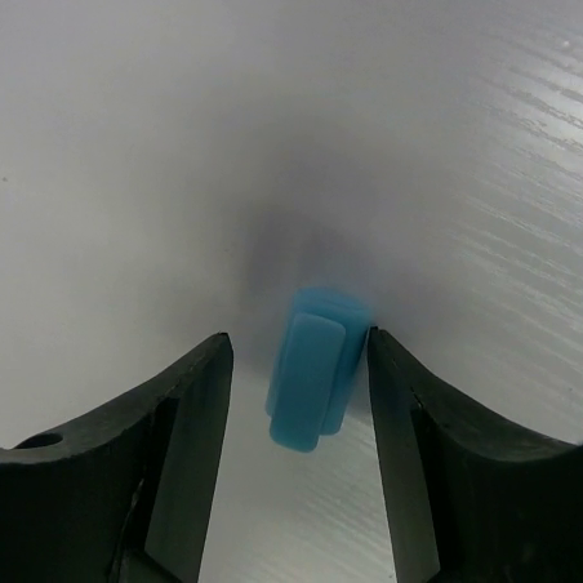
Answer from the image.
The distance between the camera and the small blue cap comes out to 14.0 cm.
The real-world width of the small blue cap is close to 2.3 cm.
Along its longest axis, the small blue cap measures 4.7 cm.
